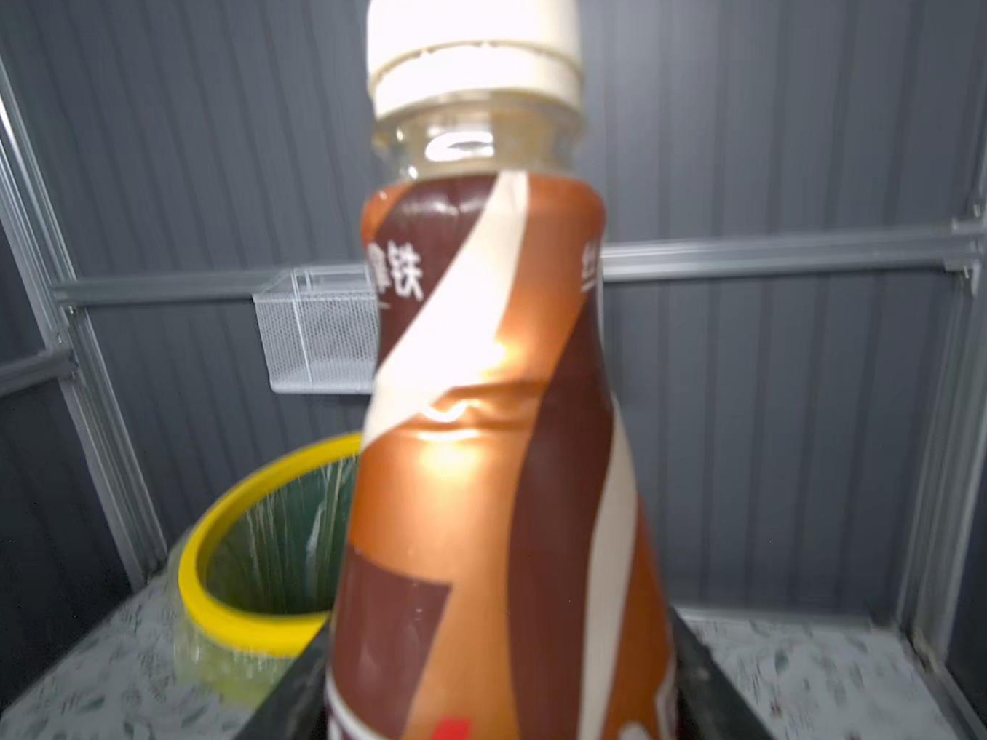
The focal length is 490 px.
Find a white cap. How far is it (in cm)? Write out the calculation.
Pixel: (473, 4)
Endpoints: (368, 30), (578, 22)
Apparent size = √((578 - 368)² + (30 - 22)²) = 210 px
Actual size ≈ 3.0 cm
Distance from the camera = focal length · actual size / apparent size = 490 · 3.0 / 210 = 7.0 cm
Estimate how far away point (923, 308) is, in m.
0.525
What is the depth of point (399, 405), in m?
0.065
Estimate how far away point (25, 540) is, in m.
0.713
